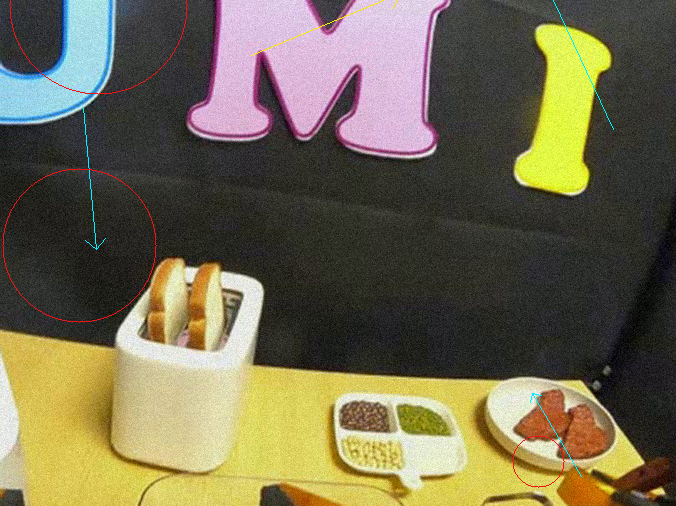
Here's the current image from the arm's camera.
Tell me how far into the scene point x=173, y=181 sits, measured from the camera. 70.1 cm
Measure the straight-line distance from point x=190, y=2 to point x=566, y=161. 60.2 cm
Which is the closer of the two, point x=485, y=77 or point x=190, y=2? Point x=190, y=2
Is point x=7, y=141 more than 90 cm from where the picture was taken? No
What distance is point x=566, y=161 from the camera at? 77.8 cm
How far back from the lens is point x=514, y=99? 73.0 cm
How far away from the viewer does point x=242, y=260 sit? 75.5 cm
